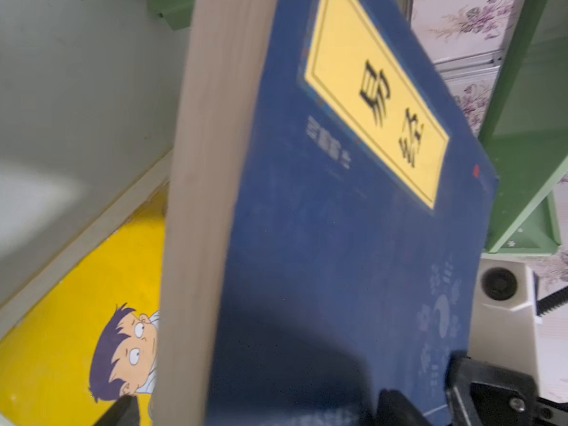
If the yellow book at column 76, row 357 were shoved sideways into the navy book at column 361, row 211, which side of the yellow book at column 76, row 357 would take the hit, right or left, as the camera sees it? Right.
Is a leftward move in the image the correct choice for getting from the navy book at column 361, row 211 to the yellow book at column 76, row 357? Yes.
If pixel rows were numbered from the bottom of the photo upward, which of the navy book at column 361, row 211 or the yellow book at column 76, row 357 would sit on a lower-numbered row? The yellow book.
If this photo were flipped upside down, would the yellow book at column 76, row 357 appear above the navy book at column 361, row 211? Yes.
